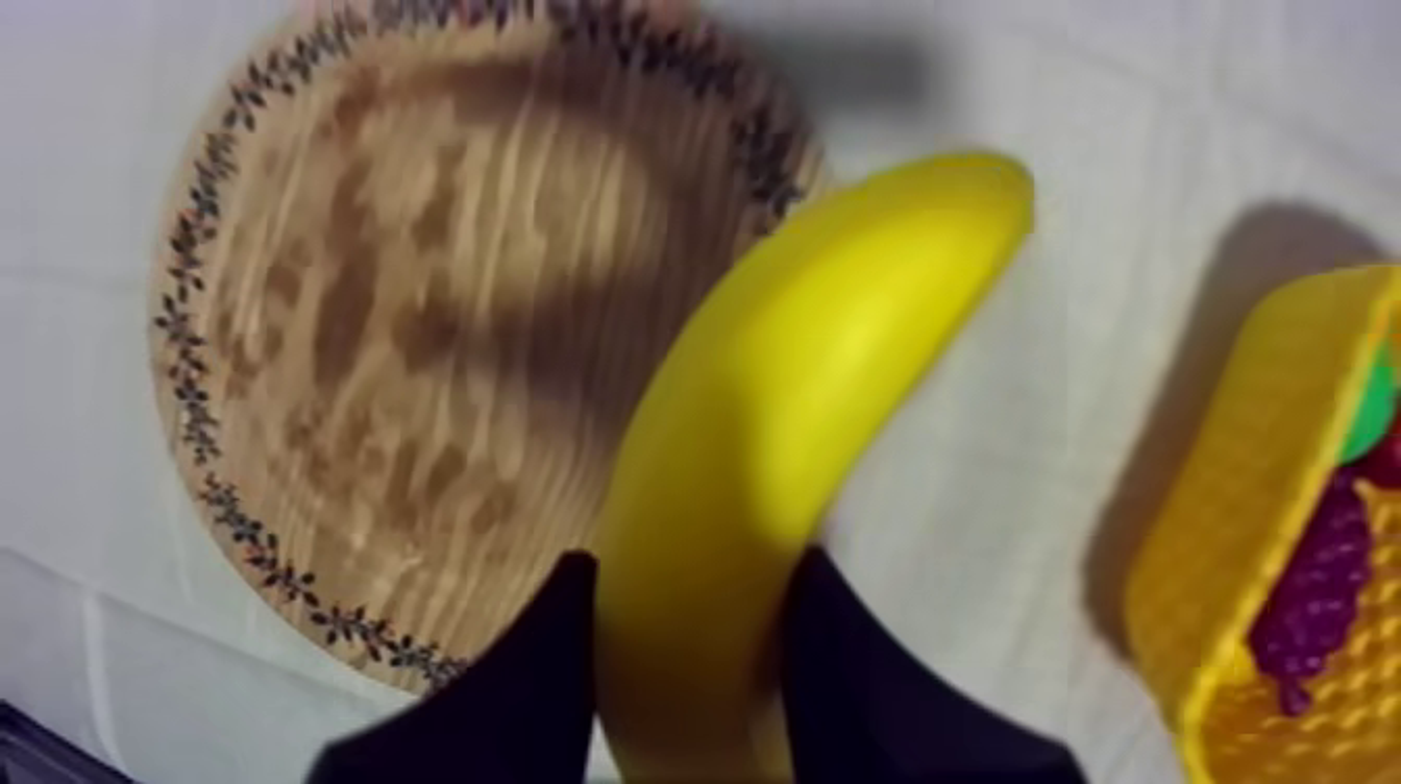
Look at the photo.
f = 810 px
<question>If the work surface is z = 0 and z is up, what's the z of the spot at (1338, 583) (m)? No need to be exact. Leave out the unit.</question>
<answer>0.04</answer>
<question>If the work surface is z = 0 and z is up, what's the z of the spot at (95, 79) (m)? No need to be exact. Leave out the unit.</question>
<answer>0.00</answer>
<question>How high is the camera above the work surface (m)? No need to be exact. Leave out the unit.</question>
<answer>0.30</answer>
